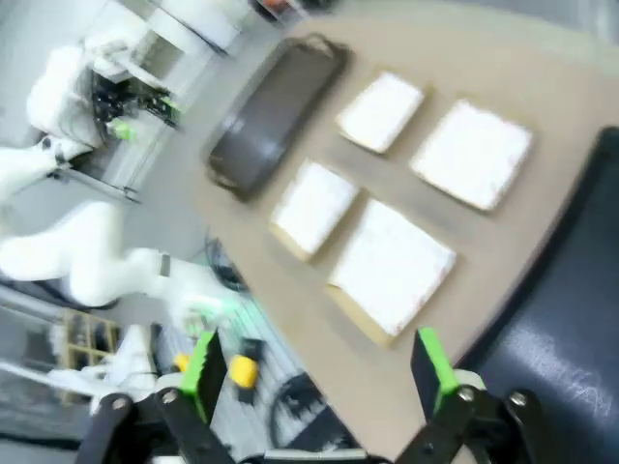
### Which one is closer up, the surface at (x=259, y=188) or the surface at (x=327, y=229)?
The surface at (x=327, y=229).

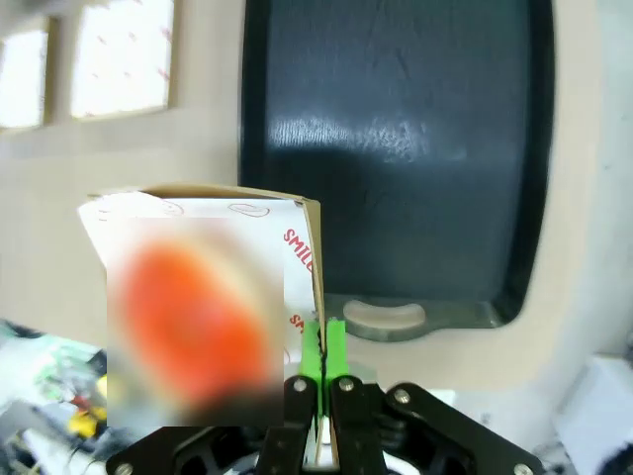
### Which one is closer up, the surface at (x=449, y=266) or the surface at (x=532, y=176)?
The surface at (x=532, y=176).

